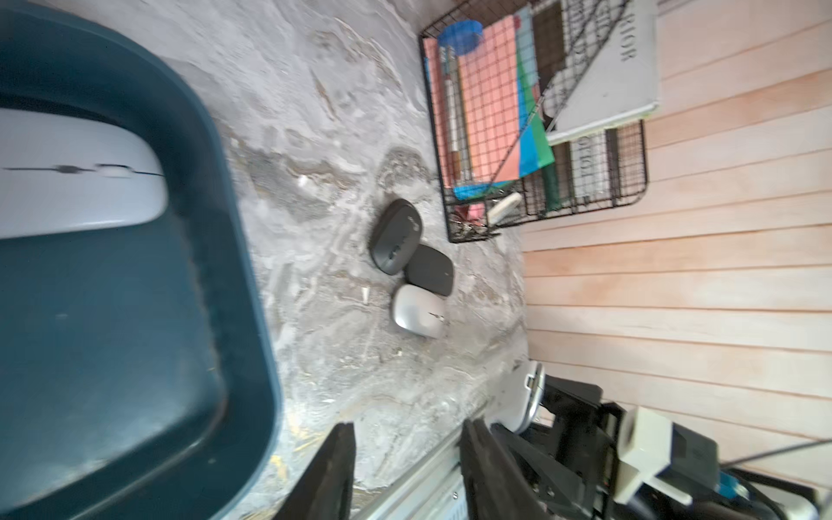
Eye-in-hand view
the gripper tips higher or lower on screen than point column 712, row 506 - higher
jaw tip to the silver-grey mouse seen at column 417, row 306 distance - 0.28 m
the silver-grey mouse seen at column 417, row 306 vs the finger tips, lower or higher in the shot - higher
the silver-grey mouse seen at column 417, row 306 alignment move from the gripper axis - right 0.01 m / down 0.13 m
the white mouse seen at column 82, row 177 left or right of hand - left
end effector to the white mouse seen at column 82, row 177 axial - 0.10 m
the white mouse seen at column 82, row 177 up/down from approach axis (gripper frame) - up 0.06 m
